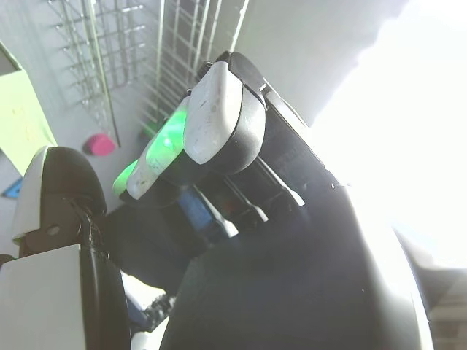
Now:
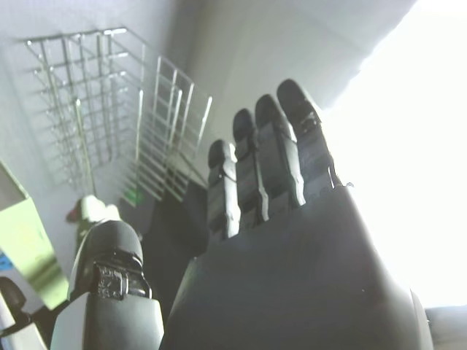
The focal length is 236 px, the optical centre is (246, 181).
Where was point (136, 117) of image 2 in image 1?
[156, 28]
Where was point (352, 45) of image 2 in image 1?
out of view
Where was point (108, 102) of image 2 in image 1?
[124, 0]
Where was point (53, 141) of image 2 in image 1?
[62, 47]
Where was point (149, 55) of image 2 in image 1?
out of view
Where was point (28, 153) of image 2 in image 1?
[34, 58]
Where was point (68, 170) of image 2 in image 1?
[81, 88]
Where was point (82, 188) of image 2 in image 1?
[99, 114]
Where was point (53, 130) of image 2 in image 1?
[61, 31]
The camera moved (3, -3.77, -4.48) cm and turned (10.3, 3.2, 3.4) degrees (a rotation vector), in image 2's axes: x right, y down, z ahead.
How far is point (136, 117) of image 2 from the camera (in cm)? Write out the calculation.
In image 1: (156, 28)
Lens distortion: small
Without the rotation = (156, 28) rotated by (-10.3, -3.2, -3.4) degrees = (142, 85)
Disparity in y = 85 − 117 = -32 px
Pixels from centre = 85 − 181 = -96 px
Depth = (focal length × move down − pixels from centre × move ahead) ÷ disparity = (236 × (-3.77) − (-96) × (-4.48)) ÷ (-32) = (-889.72 − 430.08) ÷ (-32) = -1319.8 ÷ (-32) = 41.2 cm
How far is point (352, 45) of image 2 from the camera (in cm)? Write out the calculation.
In image 1: out of view, so can't triangulate
Estimated depth ≈ 32.3 cm
